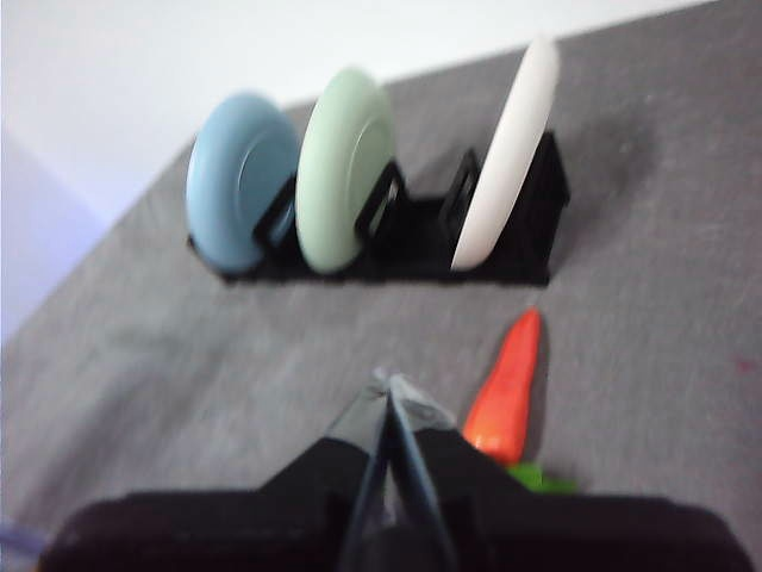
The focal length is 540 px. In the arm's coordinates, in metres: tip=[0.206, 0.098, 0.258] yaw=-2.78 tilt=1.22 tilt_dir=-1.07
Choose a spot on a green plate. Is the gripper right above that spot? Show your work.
Green plate: at (347, 166)
Spot straight below the gripper: below the picture
Gap right in the picture ≈ -0.082 m
Gap up in the picture ≈ 0.327 m
Picture right, in the arm's axes = (cos(yaw), sin(yaw)) = (cos(-2.78), sin(-2.78)) = (-0.935, -0.354)
Picture up, in the arm's axes = (-sin(yaw), cos(yaw)) = (0.354, -0.935)
Move = gap right · picture right + gap up · picture up = -0.082 · (-0.935, -0.354) + 0.327 · (0.354, -0.935) = (0.192, -0.277) m
Target = tip + move = (0.206, 0.098) + (0.192, -0.277) = (0.398, -0.179) m
Distance to move = √(0.192² + (-0.277)²) = 0.337 m
Lined up (within 0.02 m)? 0.337 ≥ 0.02, so no
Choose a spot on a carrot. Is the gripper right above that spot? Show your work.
Carrot: at (506, 387)
Spot straight below the gripper: below the picture
Gap right in the picture ≈ 0.007 m
Gap up in the picture ≈ 0.148 m
Picture right, in the arm's axes = (cos(yaw), sin(yaw)) = (cos(-2.78), sin(-2.78)) = (-0.935, -0.354)
Picture up, in the arm's axes = (-sin(yaw), cos(yaw)) = (0.354, -0.935)
Move = gap right · picture right + gap up · picture up = 0.007 · (-0.935, -0.354) + 0.148 · (0.354, -0.935) = (0.046, -0.141) m
Target = tip + move = (0.206, 0.098) + (0.046, -0.141) = (0.252, -0.043) m
Distance to move = √(0.046² + (-0.141)²) = 0.148 m
Lined up (within 0.02 m)? 0.148 ≥ 0.02, so no
